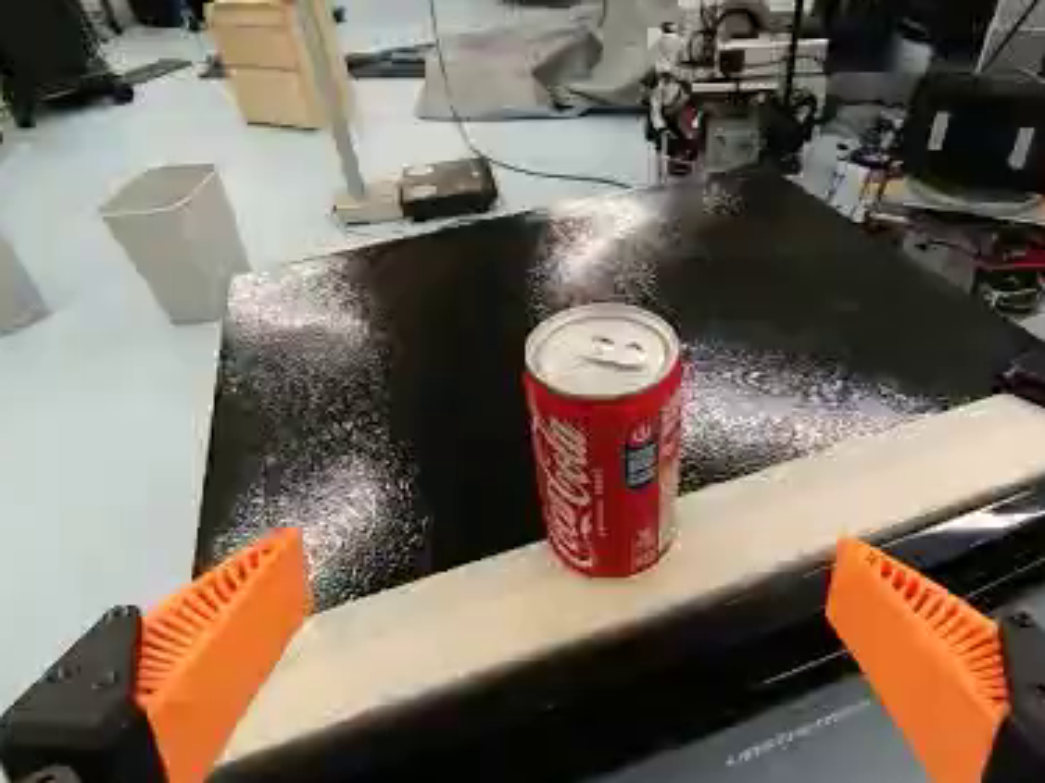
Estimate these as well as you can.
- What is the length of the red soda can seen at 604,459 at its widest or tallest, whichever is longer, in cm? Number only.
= 11.2
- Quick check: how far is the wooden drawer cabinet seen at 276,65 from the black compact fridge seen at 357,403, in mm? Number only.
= 3463
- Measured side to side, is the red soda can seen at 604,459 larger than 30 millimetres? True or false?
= True
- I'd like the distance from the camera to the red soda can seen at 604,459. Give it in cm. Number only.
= 23.6
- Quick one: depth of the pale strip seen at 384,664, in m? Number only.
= 0.266
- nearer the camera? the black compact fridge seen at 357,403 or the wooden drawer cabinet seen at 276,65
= black compact fridge
